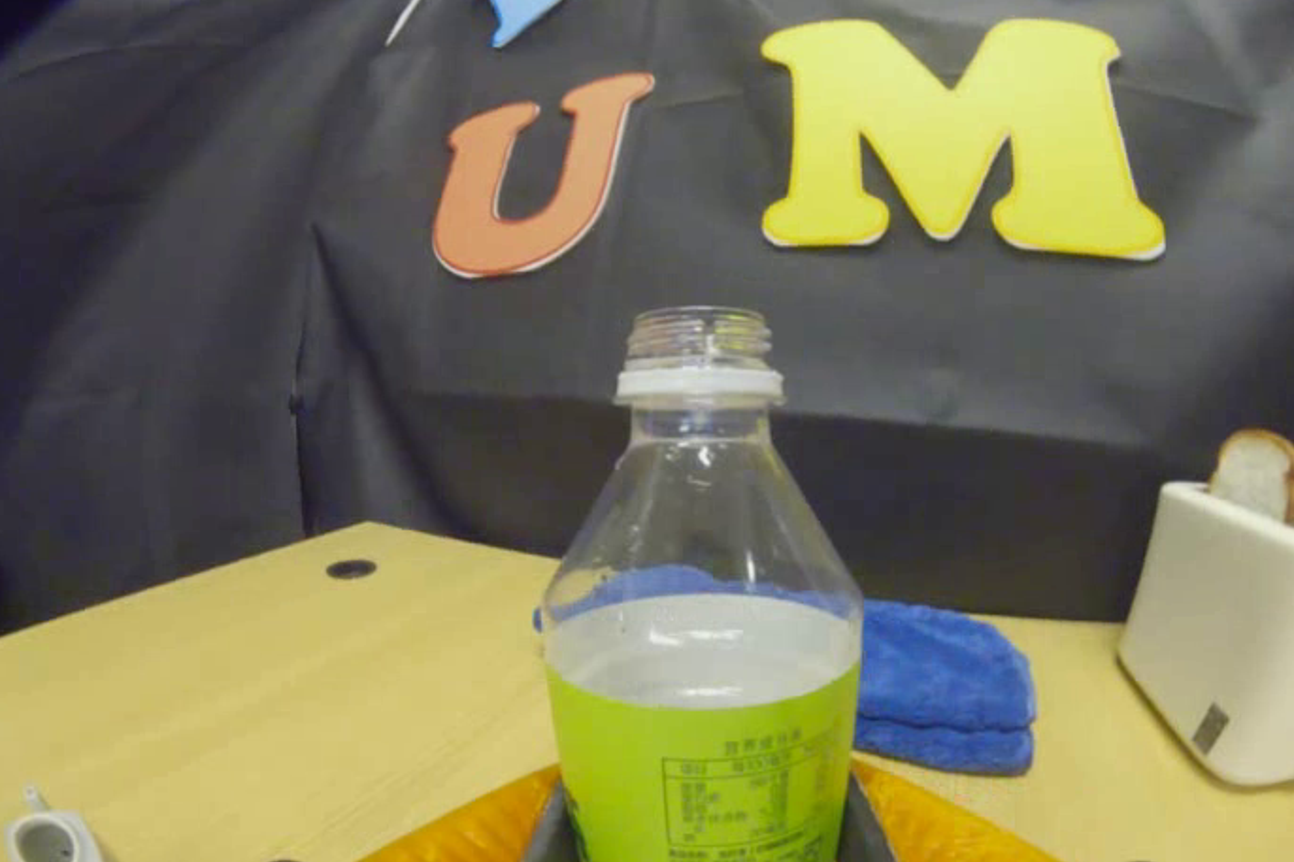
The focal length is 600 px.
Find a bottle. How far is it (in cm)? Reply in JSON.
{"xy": [700, 619], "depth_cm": 9.3}
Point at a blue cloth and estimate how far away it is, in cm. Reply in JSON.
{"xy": [944, 689], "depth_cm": 32.3}
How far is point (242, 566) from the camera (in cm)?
54.7
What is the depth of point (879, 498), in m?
0.500
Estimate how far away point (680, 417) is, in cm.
10.2
